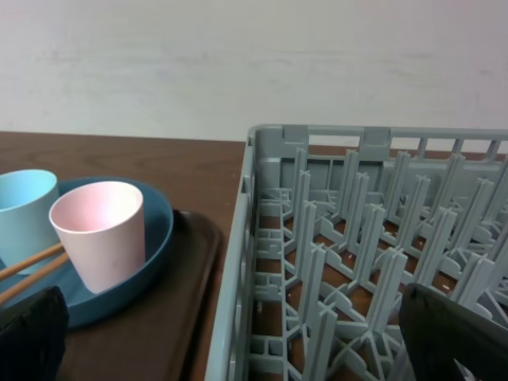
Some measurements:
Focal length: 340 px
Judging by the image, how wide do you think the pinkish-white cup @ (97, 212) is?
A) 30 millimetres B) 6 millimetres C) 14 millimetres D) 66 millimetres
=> D)
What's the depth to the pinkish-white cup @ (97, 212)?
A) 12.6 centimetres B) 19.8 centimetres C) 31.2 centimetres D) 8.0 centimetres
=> C)
